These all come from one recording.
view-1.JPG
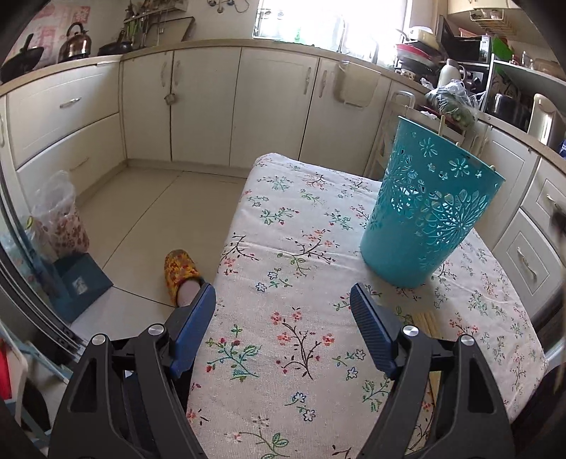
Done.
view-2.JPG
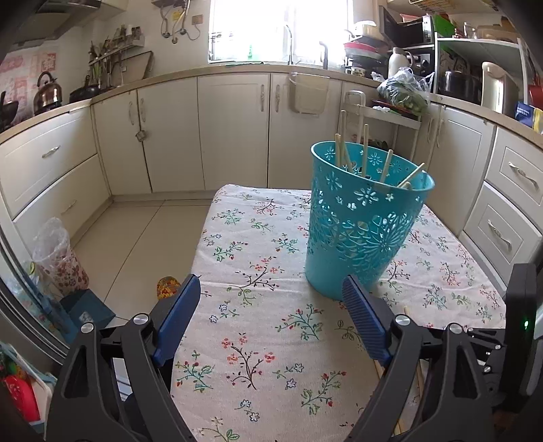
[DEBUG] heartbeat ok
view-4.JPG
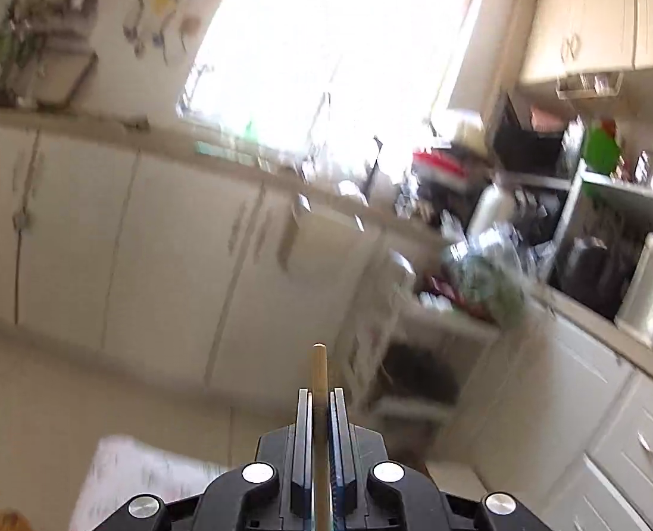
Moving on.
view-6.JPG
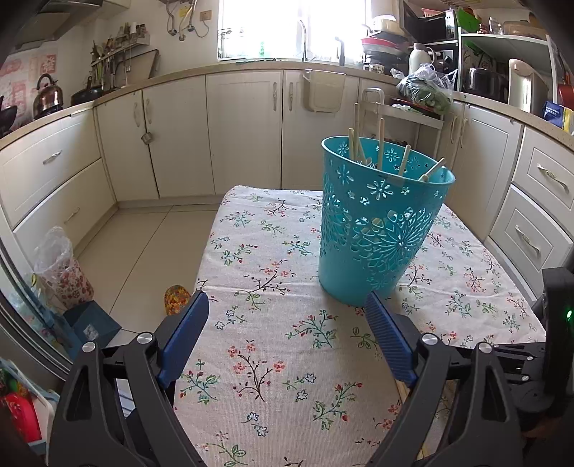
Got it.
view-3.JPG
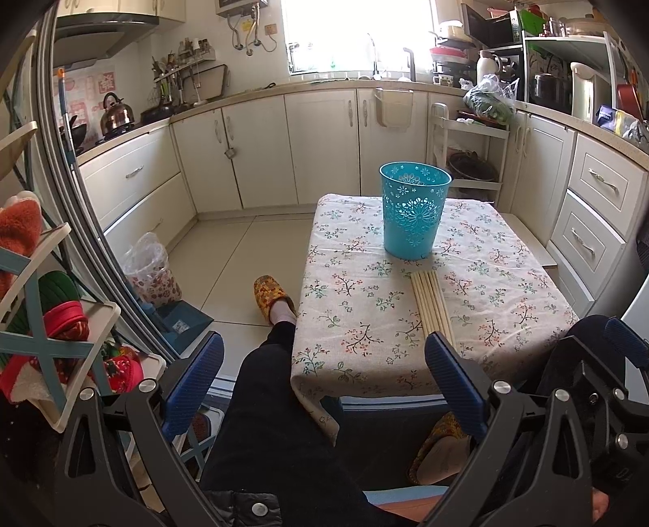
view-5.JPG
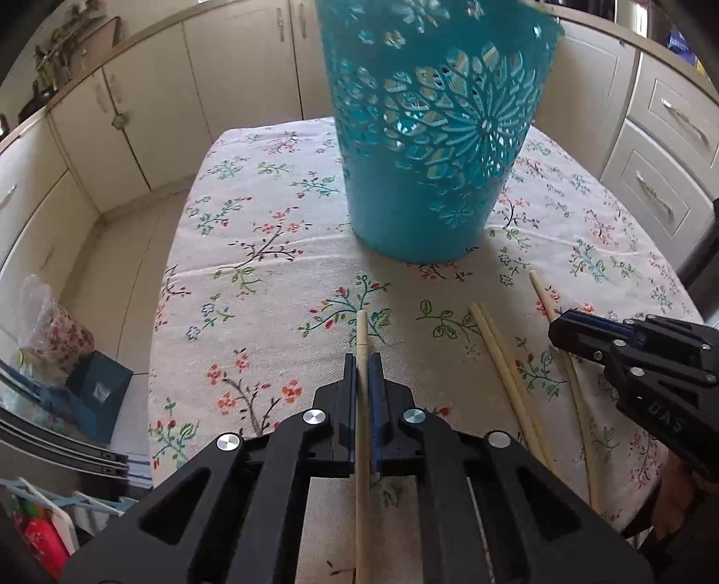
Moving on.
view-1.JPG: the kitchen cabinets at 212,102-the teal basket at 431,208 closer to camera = teal basket
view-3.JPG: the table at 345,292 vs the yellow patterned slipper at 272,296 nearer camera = table
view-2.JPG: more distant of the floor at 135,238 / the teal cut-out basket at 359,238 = floor
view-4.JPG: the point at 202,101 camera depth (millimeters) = 1424
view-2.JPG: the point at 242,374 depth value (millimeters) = 155
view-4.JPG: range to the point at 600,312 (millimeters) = 880
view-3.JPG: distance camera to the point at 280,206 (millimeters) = 1505
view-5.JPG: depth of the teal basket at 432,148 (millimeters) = 104
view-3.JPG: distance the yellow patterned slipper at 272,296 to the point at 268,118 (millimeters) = 939
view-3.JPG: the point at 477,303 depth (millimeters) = 354
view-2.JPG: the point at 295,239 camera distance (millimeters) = 324
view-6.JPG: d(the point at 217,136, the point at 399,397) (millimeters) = 1159
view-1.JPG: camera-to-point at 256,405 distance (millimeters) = 105
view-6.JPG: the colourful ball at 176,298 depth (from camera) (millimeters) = 584
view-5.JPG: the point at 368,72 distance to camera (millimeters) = 84
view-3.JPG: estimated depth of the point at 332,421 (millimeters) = 293
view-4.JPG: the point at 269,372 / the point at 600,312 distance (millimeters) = 1081
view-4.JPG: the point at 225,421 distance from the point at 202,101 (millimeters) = 1294
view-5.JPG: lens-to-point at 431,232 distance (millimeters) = 151
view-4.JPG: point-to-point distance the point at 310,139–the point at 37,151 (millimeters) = 1089
